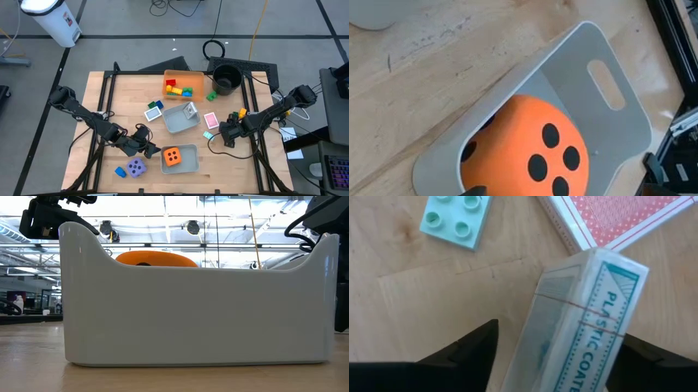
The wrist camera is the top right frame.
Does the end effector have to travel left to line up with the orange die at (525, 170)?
yes
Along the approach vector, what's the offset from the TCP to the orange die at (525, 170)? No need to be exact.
0.08 meters
